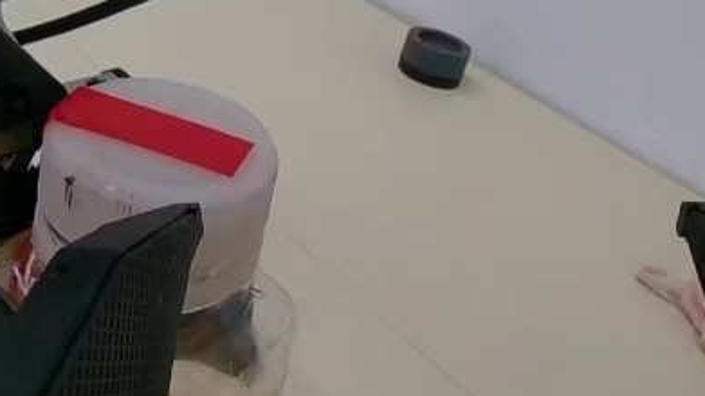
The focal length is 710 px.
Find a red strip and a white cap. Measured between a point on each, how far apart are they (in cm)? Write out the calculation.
Red strip: at (96, 112), depth ≈ 11.3 cm
White cap: at (96, 180), depth ≈ 10.3 cm
Offset across the image ≈ 1.1 cm
Depth offset = 11.3 − 10.3 = 1.0 cm
Distance = √(offset across the image² + depth offset²) = √(1.1² + 1.0²) = 1.5 cm
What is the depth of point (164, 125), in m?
0.12
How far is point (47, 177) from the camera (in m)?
0.11
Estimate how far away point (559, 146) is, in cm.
61.5
